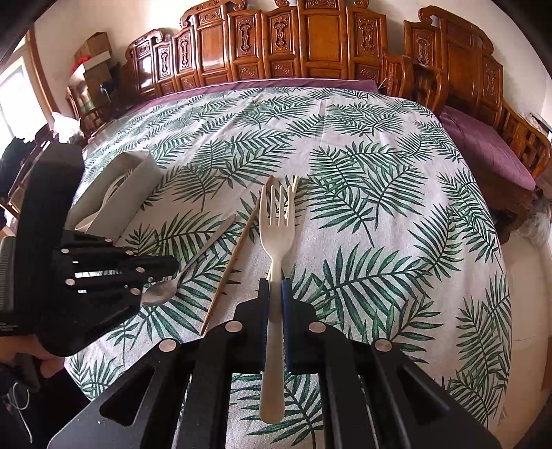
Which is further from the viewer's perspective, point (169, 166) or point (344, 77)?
point (344, 77)

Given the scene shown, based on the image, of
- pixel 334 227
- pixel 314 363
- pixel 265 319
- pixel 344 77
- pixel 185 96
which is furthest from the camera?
pixel 185 96

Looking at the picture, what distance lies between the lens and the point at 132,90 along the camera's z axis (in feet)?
4.134

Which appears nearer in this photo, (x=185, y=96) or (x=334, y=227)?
(x=334, y=227)

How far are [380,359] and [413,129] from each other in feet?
1.502

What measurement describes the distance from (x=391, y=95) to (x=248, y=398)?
3.241 ft

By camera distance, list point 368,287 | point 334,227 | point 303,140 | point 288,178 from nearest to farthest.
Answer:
point 368,287
point 334,227
point 288,178
point 303,140

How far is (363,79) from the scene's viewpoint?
854 millimetres

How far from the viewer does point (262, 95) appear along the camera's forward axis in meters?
0.497

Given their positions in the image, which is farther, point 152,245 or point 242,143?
point 242,143

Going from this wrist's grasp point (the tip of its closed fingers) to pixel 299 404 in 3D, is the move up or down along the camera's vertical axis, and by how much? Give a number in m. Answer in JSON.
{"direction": "down", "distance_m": 0.098}

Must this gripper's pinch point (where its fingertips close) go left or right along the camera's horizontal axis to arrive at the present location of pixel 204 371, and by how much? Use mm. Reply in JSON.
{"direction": "left", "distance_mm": 24}

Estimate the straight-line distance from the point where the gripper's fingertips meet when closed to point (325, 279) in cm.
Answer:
7.5

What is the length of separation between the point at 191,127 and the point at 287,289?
0.470 m

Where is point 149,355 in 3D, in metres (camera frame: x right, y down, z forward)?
(-0.045, 0.044, 0.057)

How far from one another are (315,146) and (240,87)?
0.930 metres

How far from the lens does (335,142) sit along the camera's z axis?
1.035 ft

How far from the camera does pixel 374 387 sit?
53 millimetres

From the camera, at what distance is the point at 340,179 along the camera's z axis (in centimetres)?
26.3

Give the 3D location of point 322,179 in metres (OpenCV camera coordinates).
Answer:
(0.062, -0.069, 0.266)

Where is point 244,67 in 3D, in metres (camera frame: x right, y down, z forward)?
(-0.185, -1.013, 1.002)

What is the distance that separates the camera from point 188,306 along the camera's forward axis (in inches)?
7.33

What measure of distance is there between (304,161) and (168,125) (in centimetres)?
43.0

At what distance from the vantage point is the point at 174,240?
236mm

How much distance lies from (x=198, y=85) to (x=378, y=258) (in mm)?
1557

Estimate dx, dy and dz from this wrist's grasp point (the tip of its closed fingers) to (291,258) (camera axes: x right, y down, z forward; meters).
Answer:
(0.014, -0.012, 0.076)

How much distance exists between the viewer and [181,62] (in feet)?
3.408
